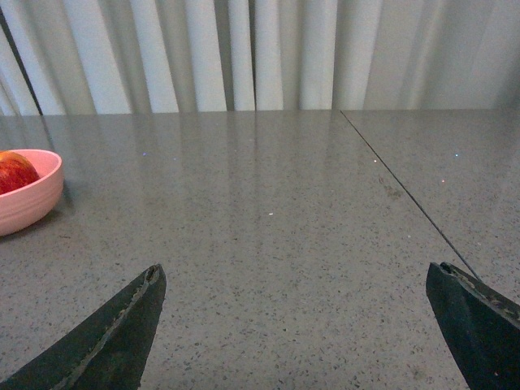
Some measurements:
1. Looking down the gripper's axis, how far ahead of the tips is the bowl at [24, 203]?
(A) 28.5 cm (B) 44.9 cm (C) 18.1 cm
(C) 18.1 cm
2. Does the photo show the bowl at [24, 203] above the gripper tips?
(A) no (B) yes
(B) yes
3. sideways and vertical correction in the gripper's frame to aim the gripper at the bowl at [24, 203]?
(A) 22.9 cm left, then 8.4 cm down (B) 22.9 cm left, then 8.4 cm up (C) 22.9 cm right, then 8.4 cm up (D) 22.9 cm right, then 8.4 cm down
(A) 22.9 cm left, then 8.4 cm down
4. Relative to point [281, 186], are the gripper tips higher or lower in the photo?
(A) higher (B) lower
(B) lower
